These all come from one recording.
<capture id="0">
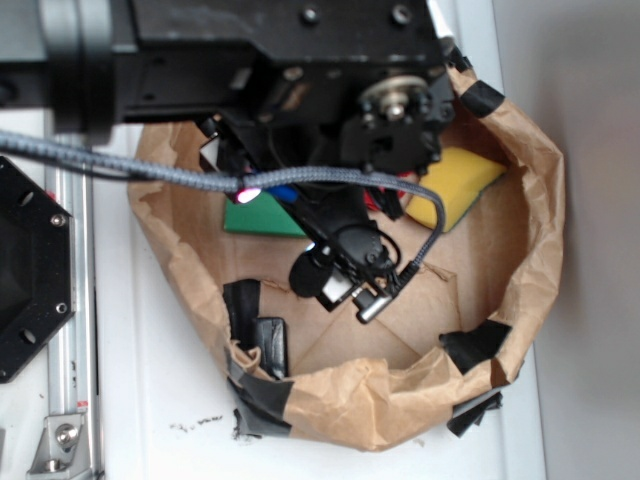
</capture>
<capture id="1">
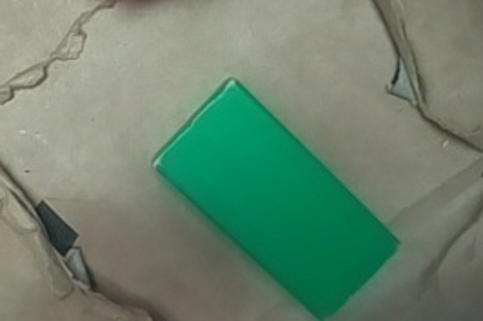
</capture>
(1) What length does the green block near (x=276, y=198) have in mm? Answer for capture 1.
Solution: 61 millimetres
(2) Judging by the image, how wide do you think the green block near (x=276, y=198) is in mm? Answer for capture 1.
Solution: 29 millimetres
